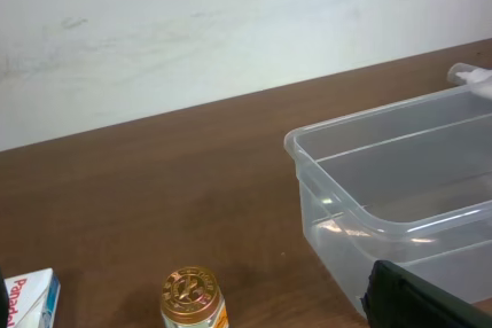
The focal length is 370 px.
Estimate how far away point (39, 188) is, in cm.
48.6
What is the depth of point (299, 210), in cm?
36.8
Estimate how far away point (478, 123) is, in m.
0.328
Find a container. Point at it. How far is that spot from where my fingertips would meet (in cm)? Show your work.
Where the fingertips would meet: pixel (187, 283), depth ≈ 9.5 cm
Container: pixel (193, 301), depth ≈ 23.6 cm
Ahead = object depth - fingertip depth = 23.6 - 9.5 = 14.1 cm
Right of the fingertips ≈ 0.2 cm
Down from the fingertips ≈ 6.1 cm
Total distance = sqrt(ahead^2 + right^2 + down^2) = sqrt(14.1^2 + 0.2^2 + 6.1^2) = 15.4 cm
